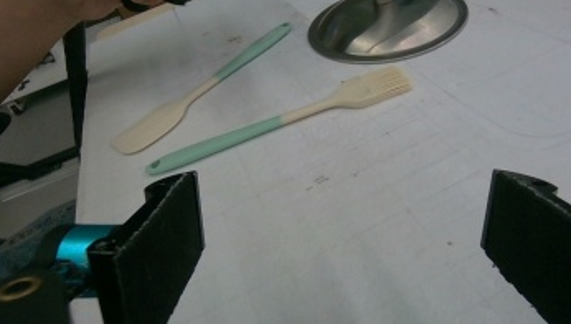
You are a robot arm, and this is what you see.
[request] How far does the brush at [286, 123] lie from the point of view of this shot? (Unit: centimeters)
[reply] 26.7 centimeters.
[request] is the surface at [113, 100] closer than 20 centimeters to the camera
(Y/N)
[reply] N.
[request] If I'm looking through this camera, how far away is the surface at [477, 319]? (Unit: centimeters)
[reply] 14.4 centimeters.
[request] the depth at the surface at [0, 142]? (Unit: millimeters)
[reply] 1735 millimeters.
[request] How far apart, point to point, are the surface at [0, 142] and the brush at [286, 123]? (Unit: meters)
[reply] 1.978 meters.
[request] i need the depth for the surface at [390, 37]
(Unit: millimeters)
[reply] 311 millimeters.
